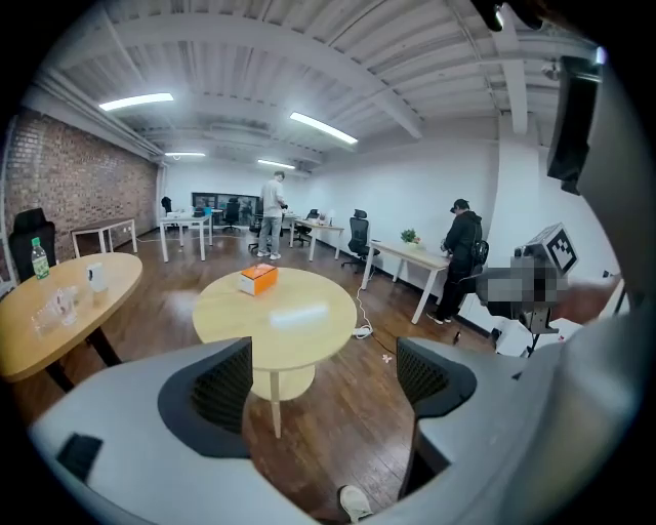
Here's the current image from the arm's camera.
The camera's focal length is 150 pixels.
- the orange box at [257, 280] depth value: 0.53 m
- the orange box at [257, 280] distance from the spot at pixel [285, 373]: 0.52 m
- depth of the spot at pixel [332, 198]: 4.34 m
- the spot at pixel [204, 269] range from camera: 2.04 m
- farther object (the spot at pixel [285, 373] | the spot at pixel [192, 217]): the spot at pixel [192, 217]
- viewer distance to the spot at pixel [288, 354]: 0.34 m
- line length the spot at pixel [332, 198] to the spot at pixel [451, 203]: 3.15 m
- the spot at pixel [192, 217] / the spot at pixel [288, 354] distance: 2.93 m
